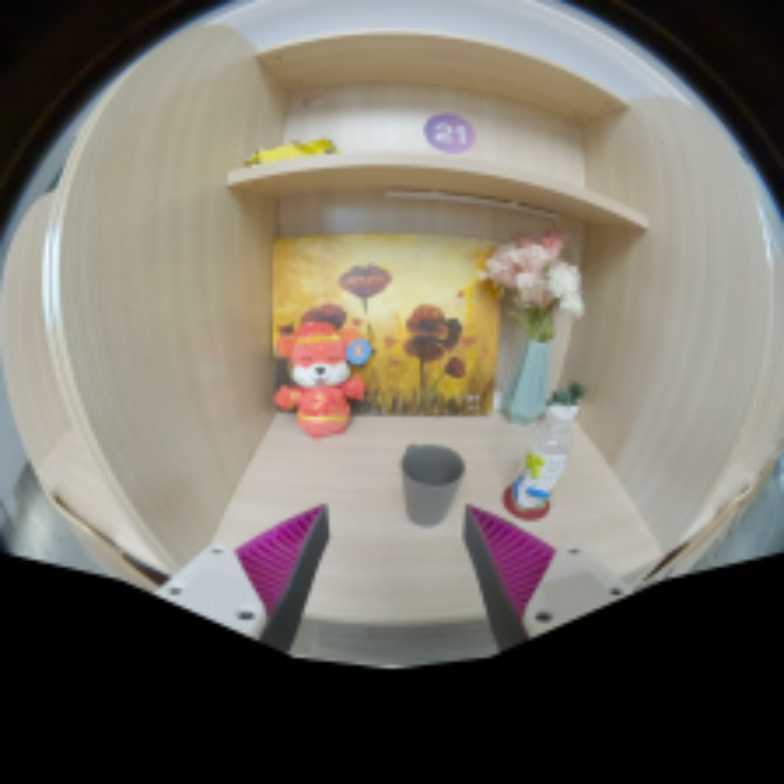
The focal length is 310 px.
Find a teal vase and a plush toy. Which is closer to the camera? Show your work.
Teal vase: pixel (523, 400), depth: about 62.9 cm
Plush toy: pixel (320, 355), depth: about 55.7 cm
Depths: 55.7 < 62.9
Closer to the camera: plush toy
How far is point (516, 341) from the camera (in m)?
0.71
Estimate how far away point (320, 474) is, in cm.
52.5
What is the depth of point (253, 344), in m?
0.55
